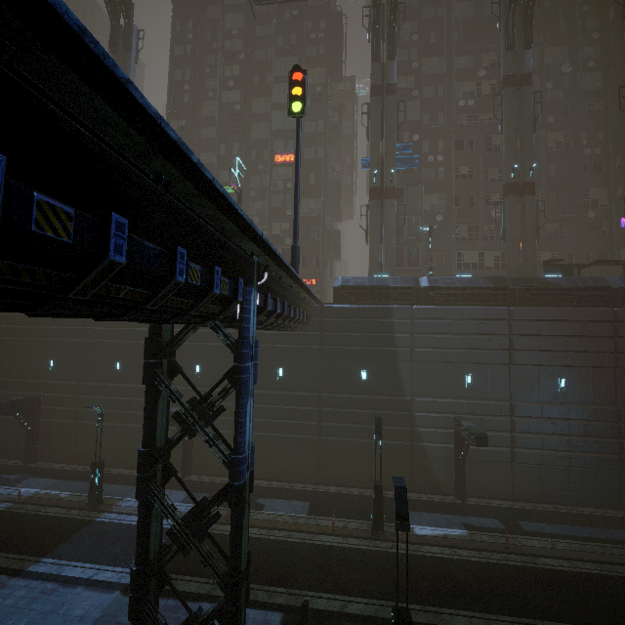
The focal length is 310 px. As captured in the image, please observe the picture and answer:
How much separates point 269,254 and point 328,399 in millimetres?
14413

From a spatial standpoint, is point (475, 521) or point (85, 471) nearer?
point (475, 521)

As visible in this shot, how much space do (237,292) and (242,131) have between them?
3306 cm

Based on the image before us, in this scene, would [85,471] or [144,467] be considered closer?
[144,467]

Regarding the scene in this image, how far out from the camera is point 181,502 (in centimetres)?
1814

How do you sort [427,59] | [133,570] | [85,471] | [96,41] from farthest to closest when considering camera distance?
[427,59] > [85,471] > [133,570] > [96,41]

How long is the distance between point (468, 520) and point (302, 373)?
490 inches

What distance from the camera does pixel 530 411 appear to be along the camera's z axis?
19297 millimetres

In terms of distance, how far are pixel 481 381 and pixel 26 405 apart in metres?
31.5

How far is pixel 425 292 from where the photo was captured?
2112 centimetres

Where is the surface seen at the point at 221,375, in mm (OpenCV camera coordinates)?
(-6456, 4453, 22094)

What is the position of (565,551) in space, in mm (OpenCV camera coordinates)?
(11898, 11210, 14672)

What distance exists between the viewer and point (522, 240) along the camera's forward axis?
972 inches

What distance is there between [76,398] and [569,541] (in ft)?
103

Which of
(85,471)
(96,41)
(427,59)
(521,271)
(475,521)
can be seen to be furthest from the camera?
(427,59)

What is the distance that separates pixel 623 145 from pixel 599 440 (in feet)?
91.1

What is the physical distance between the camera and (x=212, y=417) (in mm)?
8430

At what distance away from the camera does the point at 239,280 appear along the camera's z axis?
748 cm

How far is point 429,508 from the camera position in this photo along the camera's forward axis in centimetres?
1812

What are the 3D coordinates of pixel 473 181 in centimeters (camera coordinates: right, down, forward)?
(1631, -1334, 3173)

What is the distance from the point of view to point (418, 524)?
16500 millimetres

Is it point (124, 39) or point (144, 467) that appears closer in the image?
point (144, 467)

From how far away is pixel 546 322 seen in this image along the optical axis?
1962 centimetres
